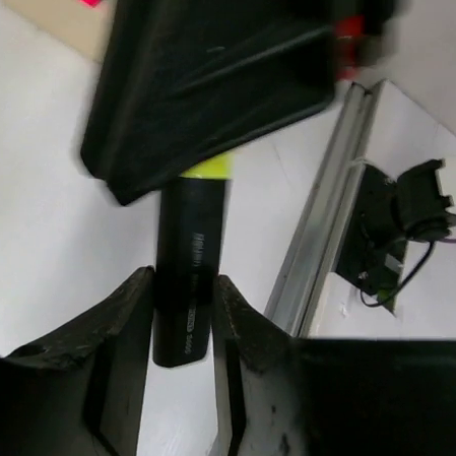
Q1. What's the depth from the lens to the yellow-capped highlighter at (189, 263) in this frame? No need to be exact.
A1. 14 centimetres

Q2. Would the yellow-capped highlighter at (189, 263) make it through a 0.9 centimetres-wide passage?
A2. No

